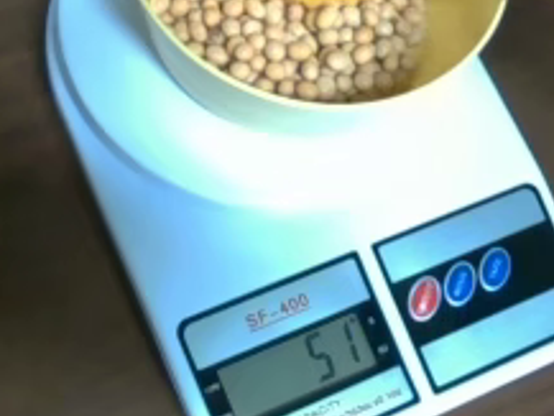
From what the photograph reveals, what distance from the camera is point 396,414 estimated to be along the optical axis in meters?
0.272

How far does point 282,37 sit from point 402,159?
2.41 inches

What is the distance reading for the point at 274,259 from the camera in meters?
0.277

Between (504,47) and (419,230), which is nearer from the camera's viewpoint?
(419,230)

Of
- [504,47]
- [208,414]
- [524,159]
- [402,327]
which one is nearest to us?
[208,414]

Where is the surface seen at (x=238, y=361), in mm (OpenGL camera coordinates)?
(-13, -50, -265)

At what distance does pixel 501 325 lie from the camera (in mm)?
289

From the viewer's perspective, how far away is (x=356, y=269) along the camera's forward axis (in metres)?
0.282

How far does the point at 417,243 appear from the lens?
0.949 feet

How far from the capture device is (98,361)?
10.86 inches

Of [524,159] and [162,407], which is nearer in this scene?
[162,407]

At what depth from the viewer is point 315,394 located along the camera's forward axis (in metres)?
0.269

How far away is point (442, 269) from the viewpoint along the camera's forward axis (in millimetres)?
289

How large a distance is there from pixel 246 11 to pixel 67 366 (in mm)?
130

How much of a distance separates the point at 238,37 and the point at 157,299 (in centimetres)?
8.7

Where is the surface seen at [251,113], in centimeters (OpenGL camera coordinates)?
(-0.8, 2.7, -24.8)

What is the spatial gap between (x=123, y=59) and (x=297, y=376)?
0.118 m

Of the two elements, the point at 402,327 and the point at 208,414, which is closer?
the point at 208,414

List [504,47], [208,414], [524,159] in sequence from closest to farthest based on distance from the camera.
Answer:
[208,414], [524,159], [504,47]

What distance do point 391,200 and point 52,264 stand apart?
0.394 feet

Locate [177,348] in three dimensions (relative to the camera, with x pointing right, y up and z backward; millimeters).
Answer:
(-32, -45, -261)

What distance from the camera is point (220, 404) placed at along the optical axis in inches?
10.23

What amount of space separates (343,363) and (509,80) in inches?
5.68
